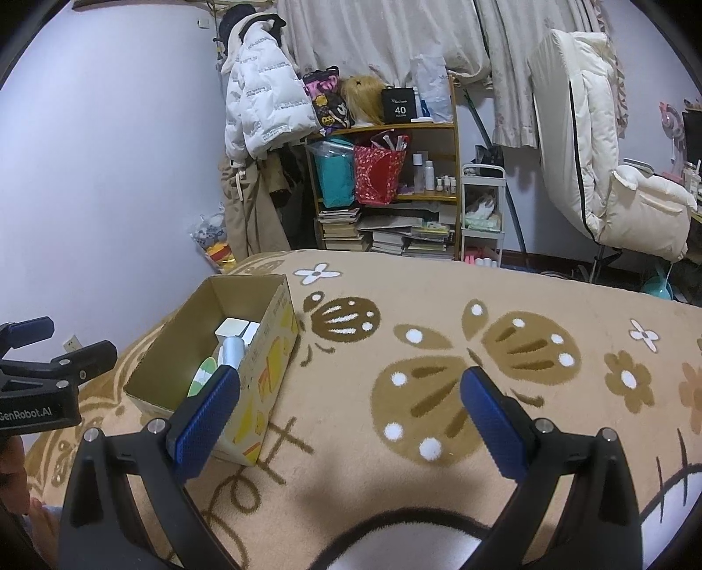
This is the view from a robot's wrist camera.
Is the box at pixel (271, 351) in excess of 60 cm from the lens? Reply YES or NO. NO
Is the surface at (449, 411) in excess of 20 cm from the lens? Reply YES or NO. YES
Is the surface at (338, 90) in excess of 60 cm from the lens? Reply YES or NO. YES
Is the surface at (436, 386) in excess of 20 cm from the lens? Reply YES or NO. YES
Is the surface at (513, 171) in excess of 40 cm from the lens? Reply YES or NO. YES
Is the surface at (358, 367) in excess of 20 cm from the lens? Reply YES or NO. YES
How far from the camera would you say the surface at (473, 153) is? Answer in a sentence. Its depth is about 110.9 cm.
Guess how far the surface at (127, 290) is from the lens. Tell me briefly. 95.5 cm or so.
